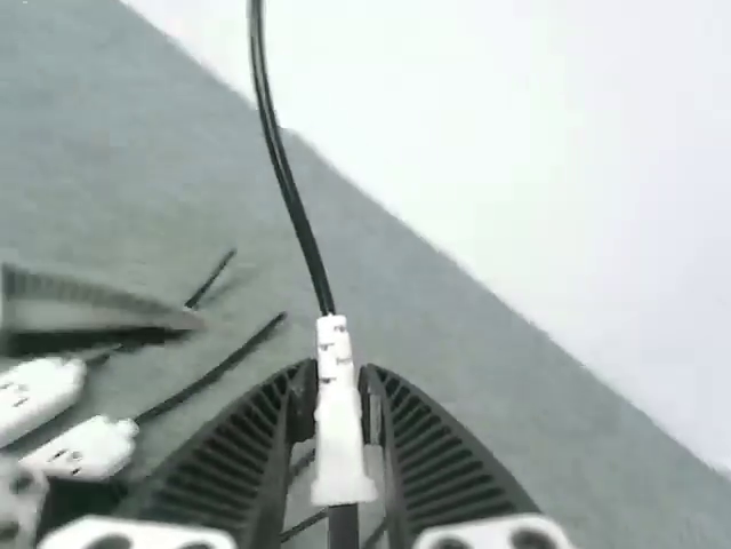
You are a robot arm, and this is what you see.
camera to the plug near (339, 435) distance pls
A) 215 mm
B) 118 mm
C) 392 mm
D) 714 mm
B
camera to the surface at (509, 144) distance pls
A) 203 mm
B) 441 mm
B
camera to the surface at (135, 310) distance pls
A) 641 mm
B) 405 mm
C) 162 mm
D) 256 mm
C
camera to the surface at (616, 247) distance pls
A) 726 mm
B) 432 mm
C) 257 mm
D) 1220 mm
B
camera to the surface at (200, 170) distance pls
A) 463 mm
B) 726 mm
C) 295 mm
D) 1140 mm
A
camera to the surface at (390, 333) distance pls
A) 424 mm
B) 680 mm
A
